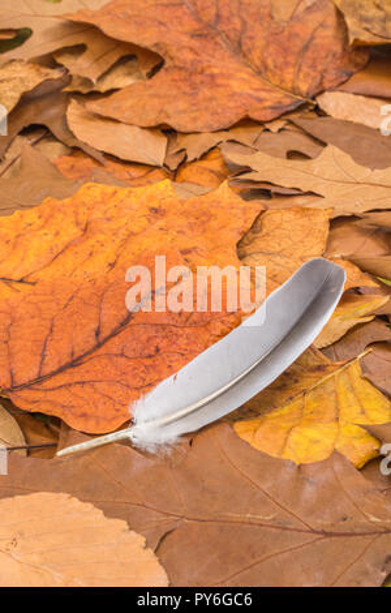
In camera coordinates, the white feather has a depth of 41.7 centimetres.
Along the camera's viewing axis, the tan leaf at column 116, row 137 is 55.4 centimetres out.
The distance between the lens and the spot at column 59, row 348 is 42.8 centimetres.
